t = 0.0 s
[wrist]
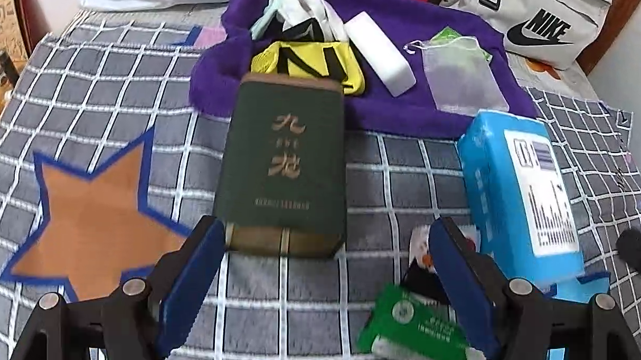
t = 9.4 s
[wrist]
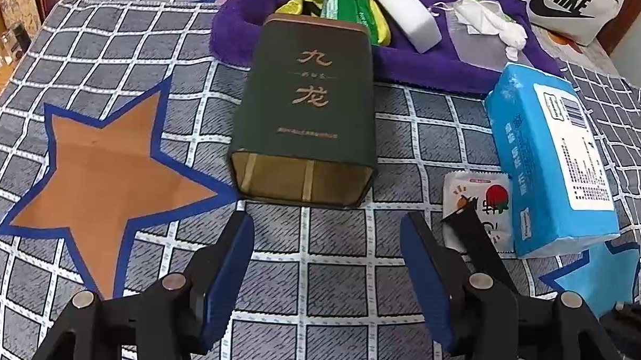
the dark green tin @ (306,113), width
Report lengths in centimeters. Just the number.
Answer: 7.6
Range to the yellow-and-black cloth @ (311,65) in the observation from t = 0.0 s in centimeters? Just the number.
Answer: 30.9
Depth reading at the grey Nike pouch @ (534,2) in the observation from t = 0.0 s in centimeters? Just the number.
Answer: 38.2
